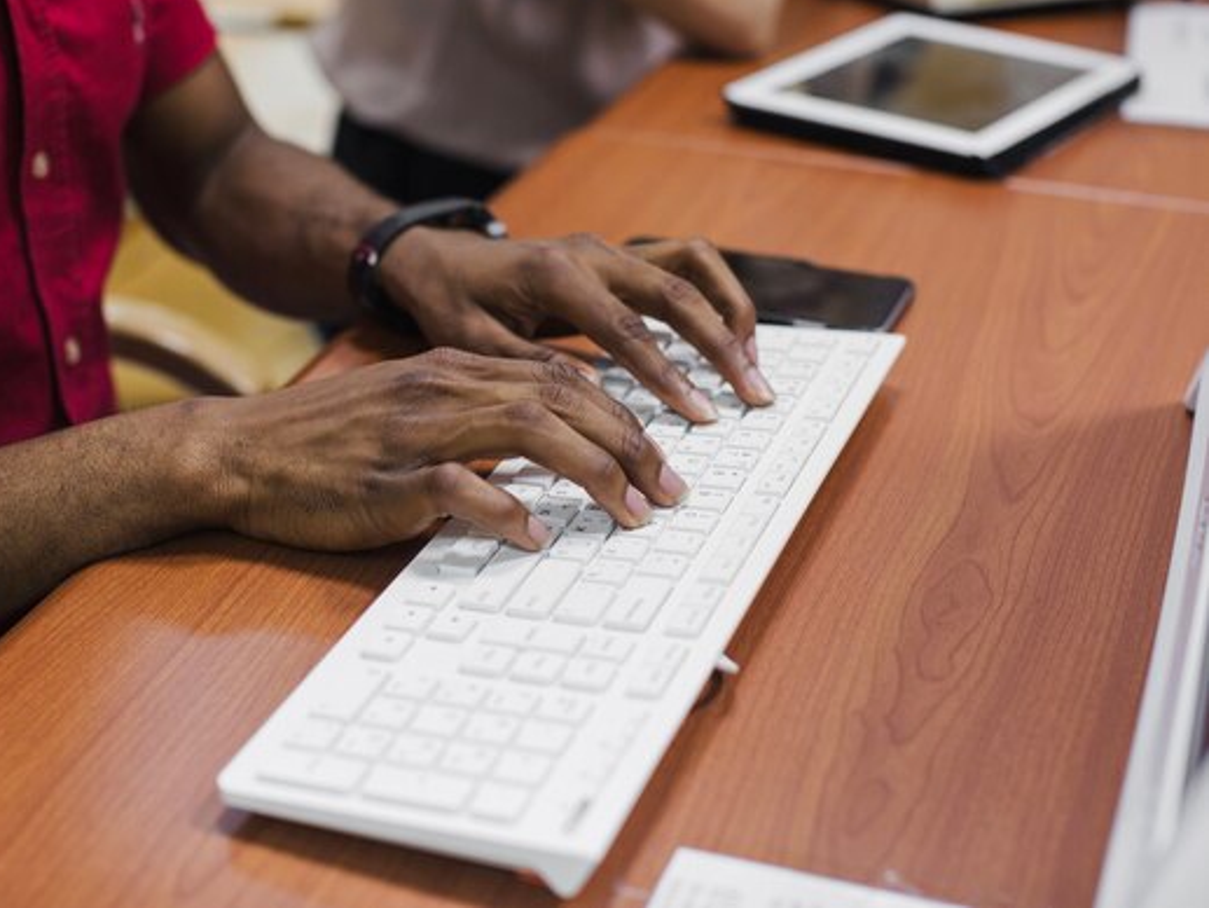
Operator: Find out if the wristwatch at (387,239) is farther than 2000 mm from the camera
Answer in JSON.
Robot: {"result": false}
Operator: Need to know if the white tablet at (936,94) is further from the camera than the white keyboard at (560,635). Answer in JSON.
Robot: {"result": true}
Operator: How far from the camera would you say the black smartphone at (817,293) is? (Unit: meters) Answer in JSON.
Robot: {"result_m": 1.381}
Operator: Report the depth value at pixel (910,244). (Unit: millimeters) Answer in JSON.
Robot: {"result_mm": 1471}
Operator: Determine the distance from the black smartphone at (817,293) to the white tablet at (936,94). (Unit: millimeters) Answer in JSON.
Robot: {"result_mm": 326}
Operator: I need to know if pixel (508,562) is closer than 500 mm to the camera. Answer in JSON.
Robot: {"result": false}
